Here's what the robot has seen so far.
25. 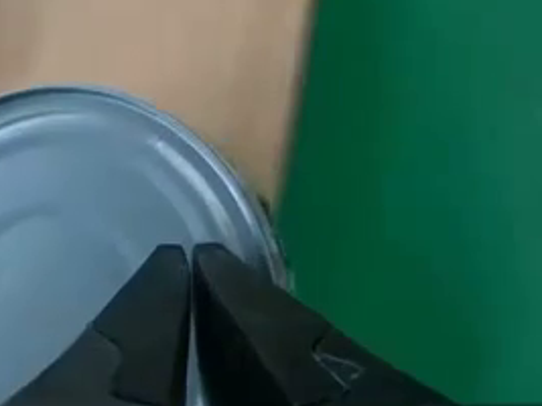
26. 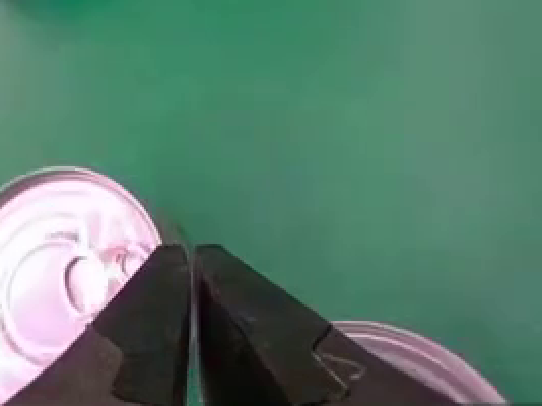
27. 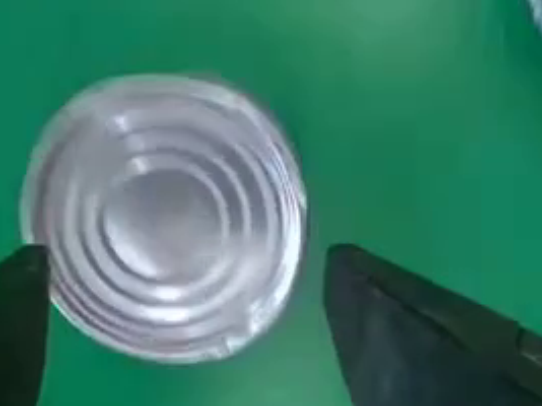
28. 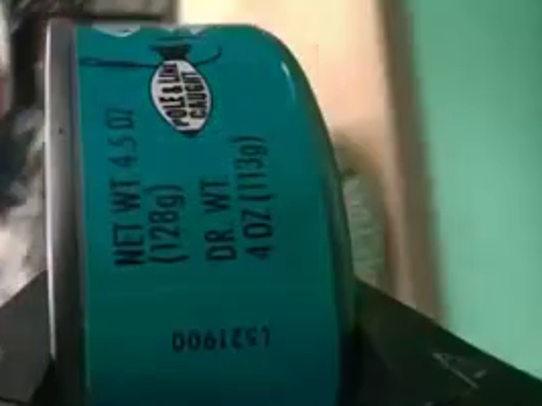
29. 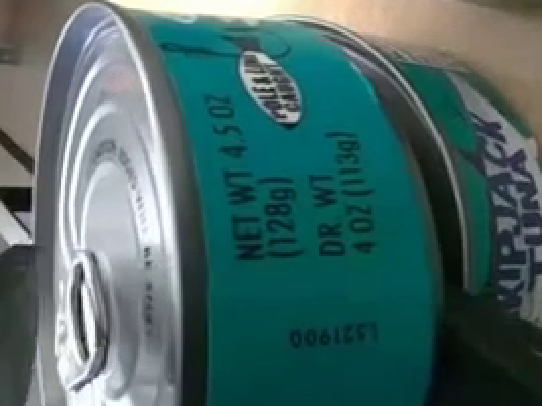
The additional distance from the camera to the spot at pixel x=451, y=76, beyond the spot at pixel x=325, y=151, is 4.2 cm.
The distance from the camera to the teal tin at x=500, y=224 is 10.7 cm.
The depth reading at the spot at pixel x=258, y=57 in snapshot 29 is 8.2 cm.
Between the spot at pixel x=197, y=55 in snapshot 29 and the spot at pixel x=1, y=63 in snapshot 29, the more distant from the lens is the spot at pixel x=1, y=63 in snapshot 29.
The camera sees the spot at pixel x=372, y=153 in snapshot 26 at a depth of 22.5 cm.
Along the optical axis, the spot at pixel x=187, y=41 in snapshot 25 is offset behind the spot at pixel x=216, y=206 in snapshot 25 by 3.6 cm.
